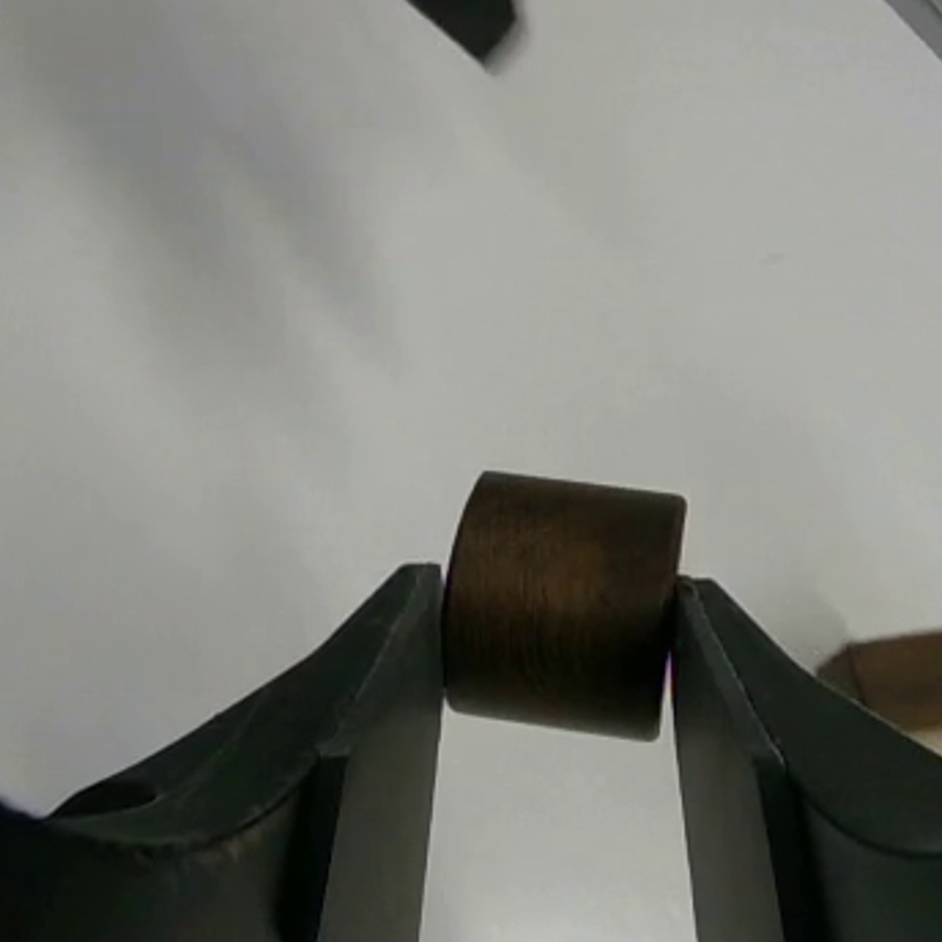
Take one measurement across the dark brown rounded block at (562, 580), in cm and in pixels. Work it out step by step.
True size ≈ 3.3 cm
Edges: (544, 724), (575, 482)
Size in the image = √((575 - 544)² + (724 - 482)²) = 244 px
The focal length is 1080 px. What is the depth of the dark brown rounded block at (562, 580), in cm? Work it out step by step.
Depth = focal length · true size / size in the image = 1080 · 3.3 / 244 = 14.6 cm
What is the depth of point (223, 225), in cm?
49.5
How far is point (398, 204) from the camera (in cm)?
51.4
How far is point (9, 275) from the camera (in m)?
0.467
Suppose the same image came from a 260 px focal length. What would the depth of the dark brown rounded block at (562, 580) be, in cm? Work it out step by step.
Depth = focal length · true size / size in the image = 260 · 3.3 / 244 = 3.5 cm
